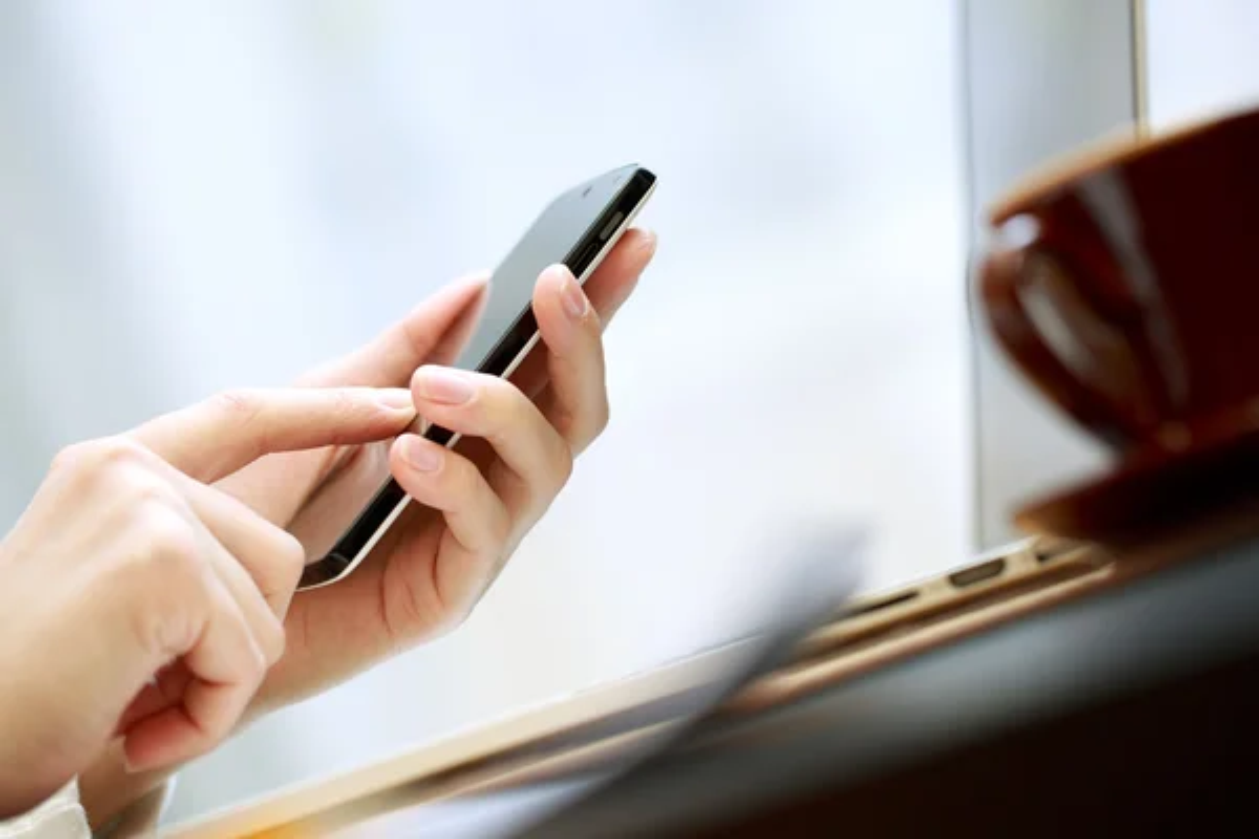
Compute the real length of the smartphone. It comes to about 13.9 centimeters.
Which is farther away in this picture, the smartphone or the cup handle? The smartphone is the farther one.
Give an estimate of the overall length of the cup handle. About 4.2 centimeters, I think.
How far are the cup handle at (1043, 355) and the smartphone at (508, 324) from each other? ~18.9 centimeters
